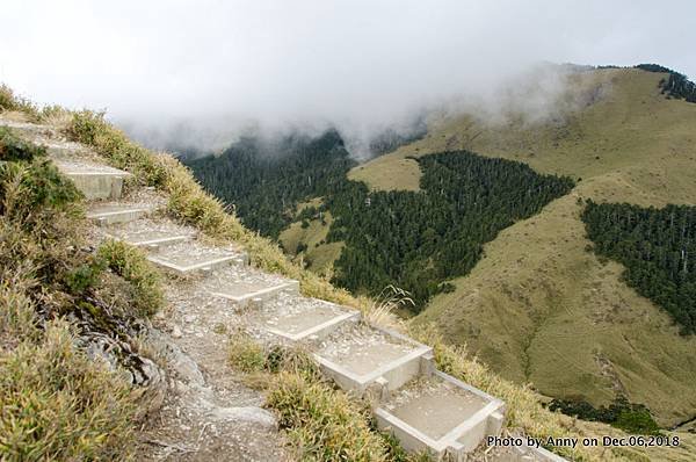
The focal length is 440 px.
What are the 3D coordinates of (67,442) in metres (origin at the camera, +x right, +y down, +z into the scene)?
(-1.87, 1.41, 2.96)

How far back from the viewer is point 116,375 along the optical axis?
382 centimetres

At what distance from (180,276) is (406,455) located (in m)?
4.62

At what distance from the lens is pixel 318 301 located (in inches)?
329

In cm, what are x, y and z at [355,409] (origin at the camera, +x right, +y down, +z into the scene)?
(9, 223, 555)

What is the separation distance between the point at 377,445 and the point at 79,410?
309 cm

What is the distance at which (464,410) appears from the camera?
6672 millimetres

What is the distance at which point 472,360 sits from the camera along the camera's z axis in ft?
32.9

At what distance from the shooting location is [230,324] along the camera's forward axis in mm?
6711

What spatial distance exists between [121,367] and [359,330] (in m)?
4.40

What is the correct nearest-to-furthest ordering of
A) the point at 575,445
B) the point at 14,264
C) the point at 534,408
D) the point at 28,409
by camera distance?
the point at 28,409
the point at 14,264
the point at 575,445
the point at 534,408

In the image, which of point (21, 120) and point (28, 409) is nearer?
point (28, 409)

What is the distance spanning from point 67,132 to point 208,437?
11.6 meters

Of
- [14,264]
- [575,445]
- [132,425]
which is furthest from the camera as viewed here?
[575,445]

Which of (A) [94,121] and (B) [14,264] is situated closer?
(B) [14,264]

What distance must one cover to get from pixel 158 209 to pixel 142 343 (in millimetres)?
6282

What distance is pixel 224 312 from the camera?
700cm

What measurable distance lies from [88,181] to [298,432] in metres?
7.82

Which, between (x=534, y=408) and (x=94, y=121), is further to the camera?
(x=94, y=121)

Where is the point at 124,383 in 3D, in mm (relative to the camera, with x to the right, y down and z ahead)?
(-1867, 1275, 3699)

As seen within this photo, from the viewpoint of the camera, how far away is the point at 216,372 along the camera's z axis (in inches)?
218

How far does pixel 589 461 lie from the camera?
26.6ft

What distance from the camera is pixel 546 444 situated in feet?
25.3
